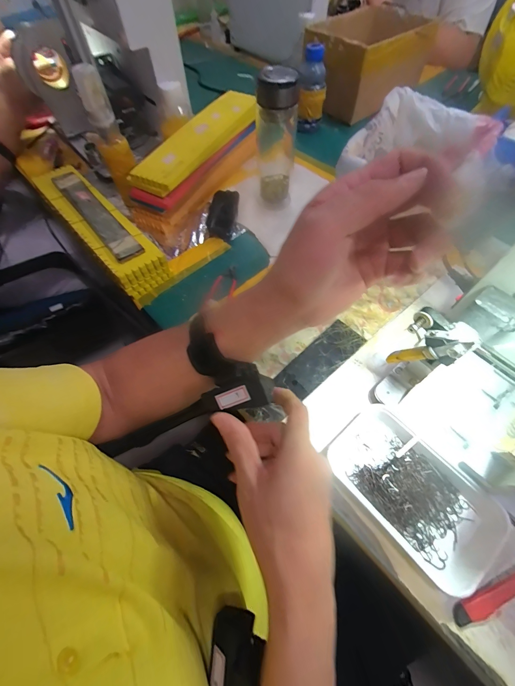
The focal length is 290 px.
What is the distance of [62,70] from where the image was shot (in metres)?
0.710

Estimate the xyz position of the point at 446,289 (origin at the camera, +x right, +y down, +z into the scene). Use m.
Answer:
(0.310, -0.088, 0.475)

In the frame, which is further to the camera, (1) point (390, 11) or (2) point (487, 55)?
(1) point (390, 11)

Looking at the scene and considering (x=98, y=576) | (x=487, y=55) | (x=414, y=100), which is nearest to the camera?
(x=98, y=576)

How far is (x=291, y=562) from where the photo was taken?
0.212m

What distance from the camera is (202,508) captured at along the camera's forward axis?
1.177ft

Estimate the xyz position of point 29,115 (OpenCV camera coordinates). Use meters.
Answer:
(-0.673, -0.672, 0.854)

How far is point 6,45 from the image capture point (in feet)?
2.414

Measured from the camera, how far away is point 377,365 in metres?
0.400

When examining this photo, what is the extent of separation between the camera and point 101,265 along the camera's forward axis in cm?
89.3

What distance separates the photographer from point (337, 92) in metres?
0.786

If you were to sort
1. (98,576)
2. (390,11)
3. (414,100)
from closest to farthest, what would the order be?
(98,576) → (414,100) → (390,11)

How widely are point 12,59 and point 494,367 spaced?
1238mm

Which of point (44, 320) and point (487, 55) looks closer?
point (487, 55)

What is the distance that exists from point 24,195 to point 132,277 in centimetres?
85.2

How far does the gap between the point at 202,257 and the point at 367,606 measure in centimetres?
68.5

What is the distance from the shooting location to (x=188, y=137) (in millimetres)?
567

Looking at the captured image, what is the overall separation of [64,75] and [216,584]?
108.1 centimetres

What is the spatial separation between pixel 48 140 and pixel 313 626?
1161 mm

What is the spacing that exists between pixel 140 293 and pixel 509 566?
58.2cm

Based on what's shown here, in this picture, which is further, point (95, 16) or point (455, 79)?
point (455, 79)

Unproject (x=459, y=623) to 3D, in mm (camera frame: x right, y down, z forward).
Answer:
(190, 263, 273)

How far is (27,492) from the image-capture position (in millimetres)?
198
